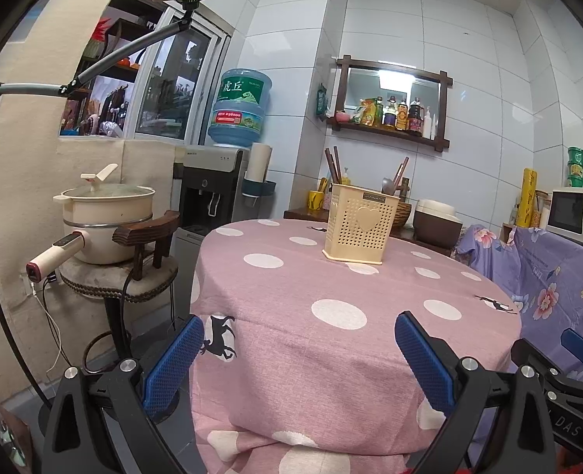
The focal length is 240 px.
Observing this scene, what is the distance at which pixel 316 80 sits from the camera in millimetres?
1079

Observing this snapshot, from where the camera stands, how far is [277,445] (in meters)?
0.177

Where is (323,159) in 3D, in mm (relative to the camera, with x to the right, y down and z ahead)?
(203, -502, 1475)

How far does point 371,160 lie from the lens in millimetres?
1366

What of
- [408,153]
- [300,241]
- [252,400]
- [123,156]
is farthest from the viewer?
[408,153]

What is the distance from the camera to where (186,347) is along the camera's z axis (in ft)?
0.286

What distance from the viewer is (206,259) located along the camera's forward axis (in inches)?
14.74

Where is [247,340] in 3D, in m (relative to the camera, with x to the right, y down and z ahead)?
(-0.047, 0.106, 0.228)

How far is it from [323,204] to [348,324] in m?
1.167

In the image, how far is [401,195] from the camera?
125.3 centimetres

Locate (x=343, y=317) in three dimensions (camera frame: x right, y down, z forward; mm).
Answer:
(61, 95, 265)

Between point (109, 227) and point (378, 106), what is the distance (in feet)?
4.713

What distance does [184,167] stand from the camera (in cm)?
103.4

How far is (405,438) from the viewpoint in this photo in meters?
0.146

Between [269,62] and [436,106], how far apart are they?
3.426 feet

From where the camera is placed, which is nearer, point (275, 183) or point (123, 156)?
point (123, 156)

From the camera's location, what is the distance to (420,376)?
0.250ft

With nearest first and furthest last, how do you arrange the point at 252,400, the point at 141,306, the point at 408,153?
the point at 252,400
the point at 141,306
the point at 408,153

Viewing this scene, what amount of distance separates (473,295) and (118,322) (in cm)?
94.8

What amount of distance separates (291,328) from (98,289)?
484mm

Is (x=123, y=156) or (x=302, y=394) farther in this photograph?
(x=123, y=156)

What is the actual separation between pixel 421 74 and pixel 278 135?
103.0 centimetres

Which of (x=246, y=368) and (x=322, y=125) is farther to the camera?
(x=322, y=125)
